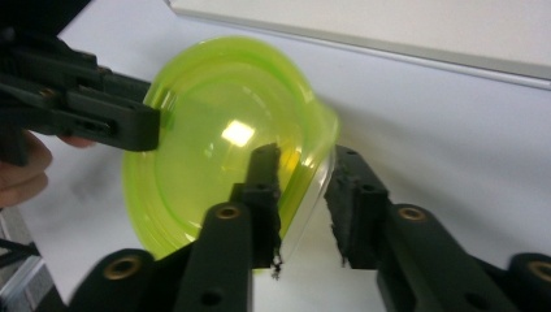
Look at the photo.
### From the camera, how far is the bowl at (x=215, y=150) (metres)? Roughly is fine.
0.14 m from the camera.

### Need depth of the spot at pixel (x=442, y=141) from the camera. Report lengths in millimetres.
Somewhere near 151 mm.

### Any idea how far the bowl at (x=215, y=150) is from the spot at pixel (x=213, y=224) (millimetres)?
They're about 75 mm apart.

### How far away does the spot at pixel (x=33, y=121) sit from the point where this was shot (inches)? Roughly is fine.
5 in or so.

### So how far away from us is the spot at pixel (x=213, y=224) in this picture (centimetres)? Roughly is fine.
I'd say 7 cm.

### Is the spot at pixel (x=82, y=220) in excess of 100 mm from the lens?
Yes

